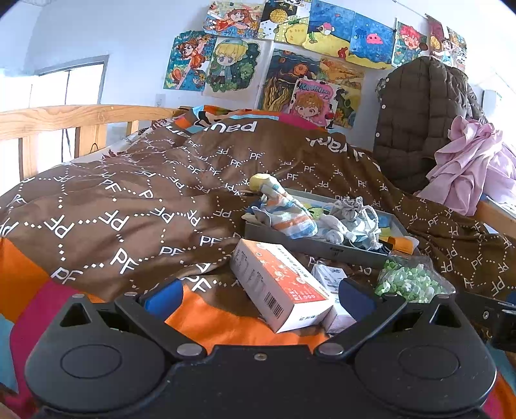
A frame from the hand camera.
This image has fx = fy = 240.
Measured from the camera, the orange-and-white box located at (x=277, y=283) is 25.4 centimetres away.
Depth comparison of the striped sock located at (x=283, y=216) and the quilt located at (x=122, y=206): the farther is the striped sock.
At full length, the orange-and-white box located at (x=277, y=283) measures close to 14.3 centimetres.
